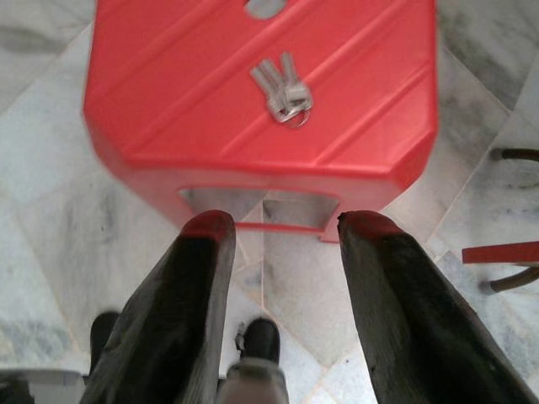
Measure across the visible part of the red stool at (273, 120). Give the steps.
Actual size: about 25.3 cm
Endpoints: (87, 120), (435, 120)
Size in the image = 435 - 87 = 348 px
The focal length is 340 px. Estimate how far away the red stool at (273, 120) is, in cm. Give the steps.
Distance = focal length * actual size / size in the image = 340 * 25.3 / 348 = 24.7 cm
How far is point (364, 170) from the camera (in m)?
0.23
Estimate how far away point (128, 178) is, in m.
0.28
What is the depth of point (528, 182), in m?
0.68
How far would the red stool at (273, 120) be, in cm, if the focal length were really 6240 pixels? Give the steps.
Distance = focal length * actual size / size in the image = 6240 * 25.3 / 348 = 453.7 cm
